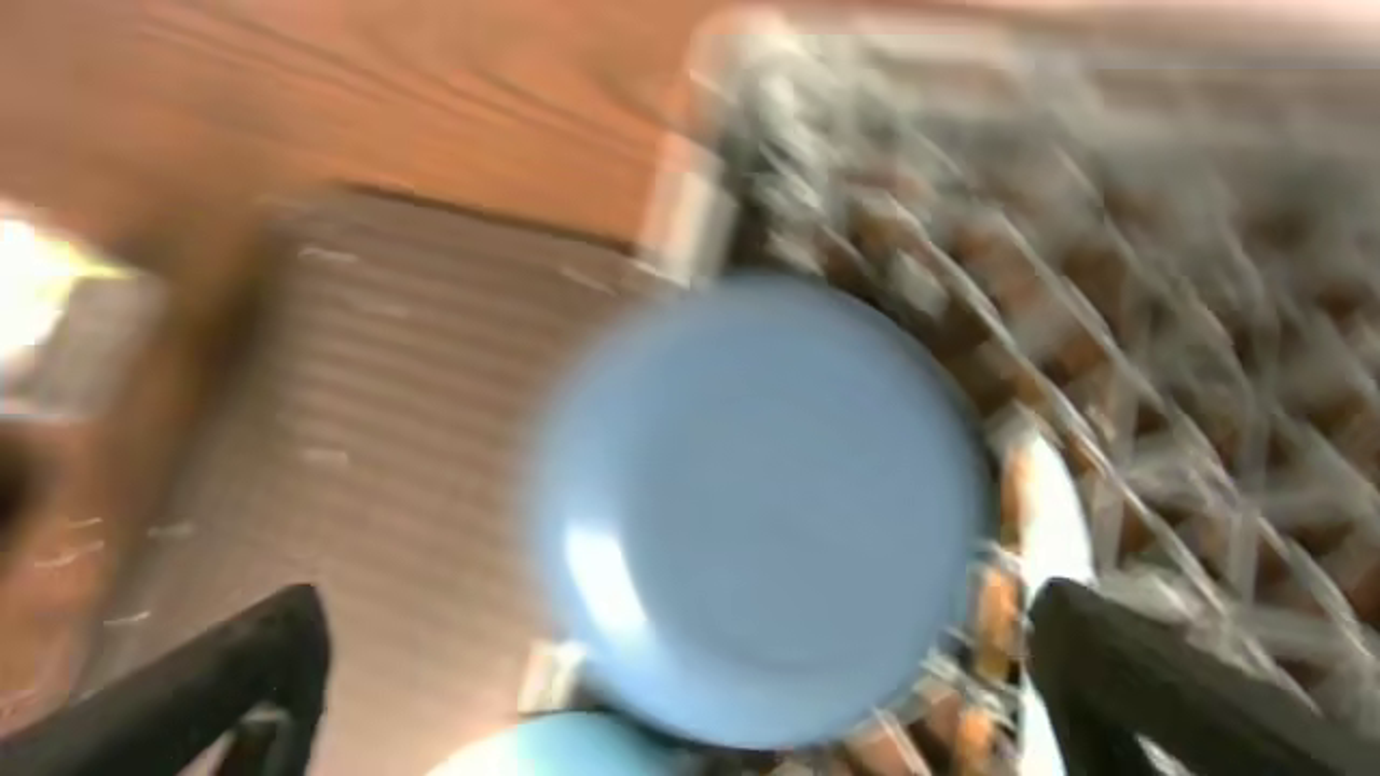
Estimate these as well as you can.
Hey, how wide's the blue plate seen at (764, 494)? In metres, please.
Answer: 0.178 m.
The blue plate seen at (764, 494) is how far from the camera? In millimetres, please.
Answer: 260 mm.
